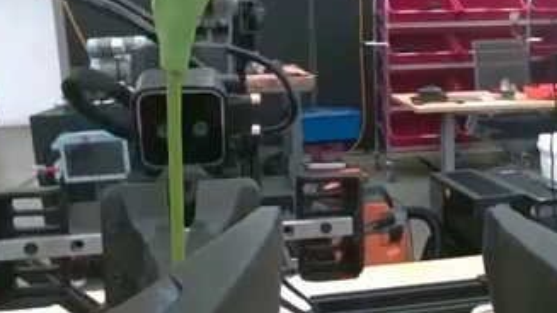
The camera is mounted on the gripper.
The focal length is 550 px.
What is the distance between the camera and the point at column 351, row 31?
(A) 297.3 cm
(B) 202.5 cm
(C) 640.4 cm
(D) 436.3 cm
D

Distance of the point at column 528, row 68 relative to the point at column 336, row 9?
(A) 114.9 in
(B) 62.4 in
B

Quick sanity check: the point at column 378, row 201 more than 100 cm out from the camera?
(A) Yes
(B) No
A

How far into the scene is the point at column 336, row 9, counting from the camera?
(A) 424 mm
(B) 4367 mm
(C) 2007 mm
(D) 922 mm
B

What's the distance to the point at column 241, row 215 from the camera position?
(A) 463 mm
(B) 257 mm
B

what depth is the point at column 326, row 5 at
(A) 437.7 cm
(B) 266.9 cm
A

